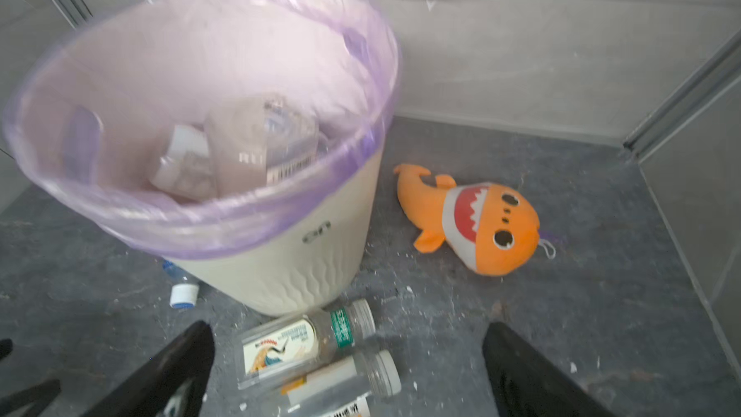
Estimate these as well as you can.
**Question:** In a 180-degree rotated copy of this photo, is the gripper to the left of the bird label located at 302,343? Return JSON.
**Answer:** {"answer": "yes"}

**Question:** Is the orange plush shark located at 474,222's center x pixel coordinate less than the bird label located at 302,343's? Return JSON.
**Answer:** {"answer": "no"}

